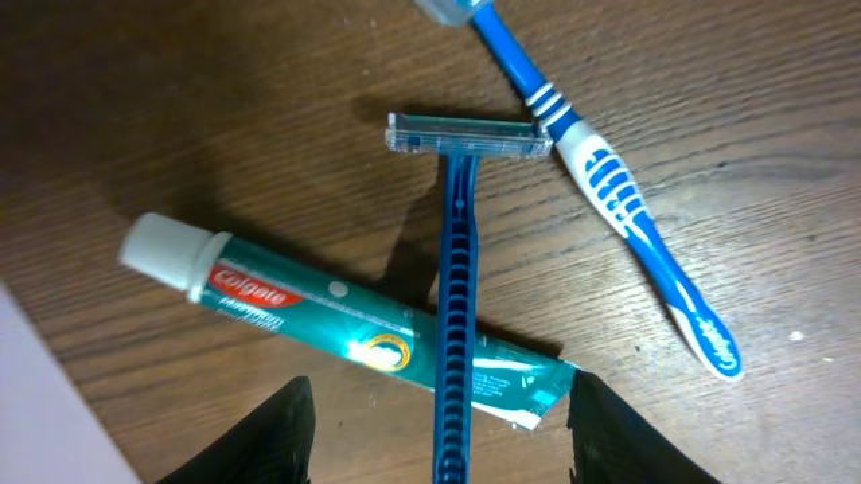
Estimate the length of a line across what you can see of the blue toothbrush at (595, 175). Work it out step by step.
True span ≈ 1.3 cm
Edges: (580, 188), (619, 157)
Apparent span = sqrt((619 - 580)^2 + (188 - 157)^2) = 50 px
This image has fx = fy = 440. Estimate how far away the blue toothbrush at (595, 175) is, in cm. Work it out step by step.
Distance = focal length * true span / apparent span = 440 * 1.3 / 50 = 11.4 cm
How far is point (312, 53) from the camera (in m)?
0.116
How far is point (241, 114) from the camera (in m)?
0.122
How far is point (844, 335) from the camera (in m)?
0.157
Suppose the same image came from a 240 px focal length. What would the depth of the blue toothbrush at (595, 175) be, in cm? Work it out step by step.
Distance = focal length * true span / apparent span = 240 * 1.3 / 50 = 6.2 cm
